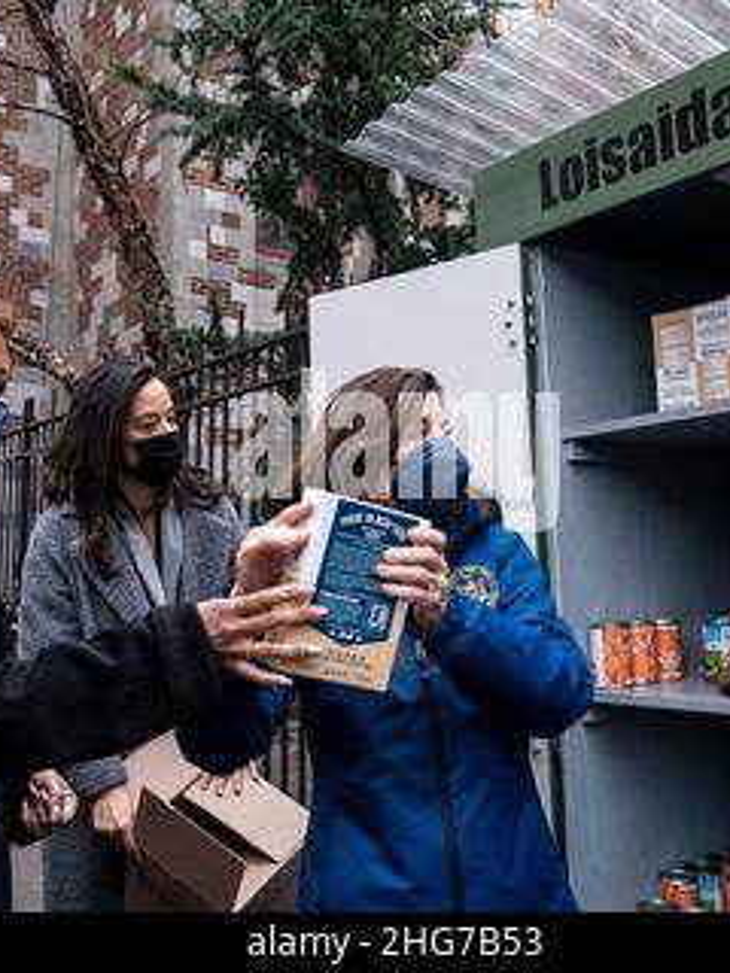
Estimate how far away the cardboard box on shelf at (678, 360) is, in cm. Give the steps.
Edges: (670, 311), (678, 411)
Real size ≈ 30.6 cm
Apparent size = √((678 − 670)² + (411 − 311)²) = 100 px
Focal length ≈ 1000 px
Depth = focal length × real size ÷ apparent size = 1000 × 30.6 ÷ 100 = 306.0 cm
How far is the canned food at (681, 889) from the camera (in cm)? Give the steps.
Edges: (680, 868), (681, 911)
Real size ≈ 12.7 cm
Apparent size = √((681 − 680)² + (911 − 868)²) = 43 px
Depth = focal length × real size ÷ apparent size = 1000 × 12.7 ÷ 43 = 295.3 cm
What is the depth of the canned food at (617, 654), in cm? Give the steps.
Edges: (616, 621), (618, 688)
Real size ≈ 19.7 cm
Apparent size = √((618 − 616)² + (688 − 621)²) = 67 px
Depth = focal length × real size ÷ apparent size = 1000 × 19.7 ÷ 67 = 294.0 cm
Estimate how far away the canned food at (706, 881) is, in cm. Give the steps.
Edges: (702, 858), (715, 911)
Real size ≈ 16.1 cm
Apparent size = √((715 − 702)² + (911 − 858)²) = 55 px
Depth = focal length × real size ÷ apparent size = 1000 × 16.1 ÷ 55 = 292.7 cm
